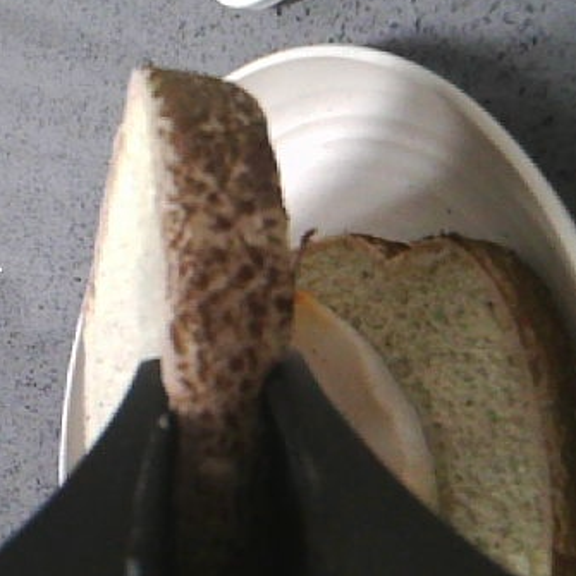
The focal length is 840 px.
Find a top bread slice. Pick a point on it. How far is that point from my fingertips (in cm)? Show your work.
Where the fingertips would meet: at (232, 420), depth ≈ 11.7 cm
Top bread slice: at (459, 318), depth ≈ 16.5 cm
Forward = object depth - fingertip depth = 16.5 - 11.7 = 4.8 cm
Right of the fingertips ≈ 4.5 cm
Down from the fingertips ≈ -0.7 cm
Distance = √(forward² + right² + down²) = √(4.8² + 4.5² + (-0.7)²) = 6.6 cm
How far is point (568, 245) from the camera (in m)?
0.14
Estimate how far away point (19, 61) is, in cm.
45.0
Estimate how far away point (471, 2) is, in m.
0.20
